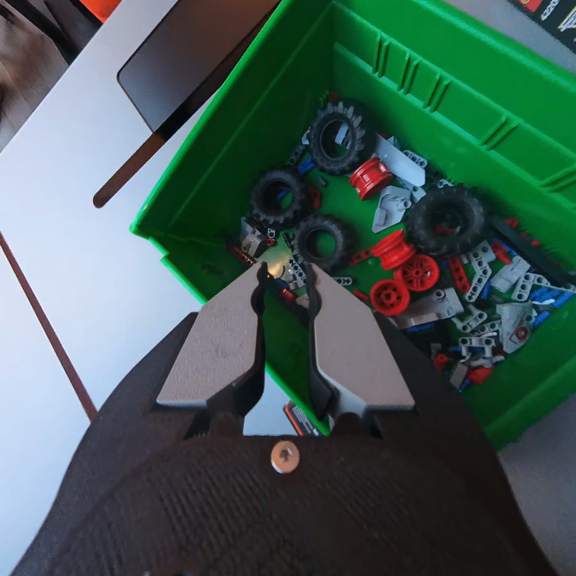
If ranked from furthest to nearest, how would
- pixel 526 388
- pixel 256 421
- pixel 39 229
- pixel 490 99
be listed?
pixel 39 229
pixel 256 421
pixel 526 388
pixel 490 99

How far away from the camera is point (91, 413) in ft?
1.022

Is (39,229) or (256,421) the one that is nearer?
(256,421)

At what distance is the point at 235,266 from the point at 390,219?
15.3 centimetres

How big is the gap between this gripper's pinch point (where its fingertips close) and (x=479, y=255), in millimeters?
168

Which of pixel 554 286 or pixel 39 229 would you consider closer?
pixel 554 286

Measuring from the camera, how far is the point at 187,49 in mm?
271

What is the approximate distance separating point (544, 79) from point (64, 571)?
22.7cm

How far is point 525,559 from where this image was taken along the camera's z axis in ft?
0.133

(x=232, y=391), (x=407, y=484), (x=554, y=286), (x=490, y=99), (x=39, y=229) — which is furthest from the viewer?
(x=39, y=229)

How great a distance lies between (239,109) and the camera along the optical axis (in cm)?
16.8

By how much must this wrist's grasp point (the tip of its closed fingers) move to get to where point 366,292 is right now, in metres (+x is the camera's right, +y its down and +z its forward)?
(0.075, 0.019, 0.077)

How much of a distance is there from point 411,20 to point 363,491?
21.6 centimetres

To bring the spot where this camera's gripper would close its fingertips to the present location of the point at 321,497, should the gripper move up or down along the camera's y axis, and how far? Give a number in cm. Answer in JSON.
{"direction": "down", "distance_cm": 5.3}

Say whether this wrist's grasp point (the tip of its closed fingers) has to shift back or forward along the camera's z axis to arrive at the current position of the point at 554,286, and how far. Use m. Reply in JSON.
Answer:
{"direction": "forward", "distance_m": 0.035}

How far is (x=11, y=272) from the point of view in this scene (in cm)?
34.2

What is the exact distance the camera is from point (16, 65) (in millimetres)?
1370

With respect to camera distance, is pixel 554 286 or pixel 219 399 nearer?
pixel 219 399

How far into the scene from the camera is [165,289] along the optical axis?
0.286 meters

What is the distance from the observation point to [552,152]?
0.138 meters

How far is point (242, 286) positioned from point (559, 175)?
195 mm

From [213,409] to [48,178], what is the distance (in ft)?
1.434

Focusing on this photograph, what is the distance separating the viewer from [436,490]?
0.045 meters

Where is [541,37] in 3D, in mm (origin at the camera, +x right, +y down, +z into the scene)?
(206, -203, 196)

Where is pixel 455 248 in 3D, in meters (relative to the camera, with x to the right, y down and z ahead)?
(0.128, -0.030, 0.184)

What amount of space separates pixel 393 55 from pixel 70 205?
39.0 centimetres

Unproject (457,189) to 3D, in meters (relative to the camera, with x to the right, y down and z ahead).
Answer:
(0.129, -0.075, 0.184)
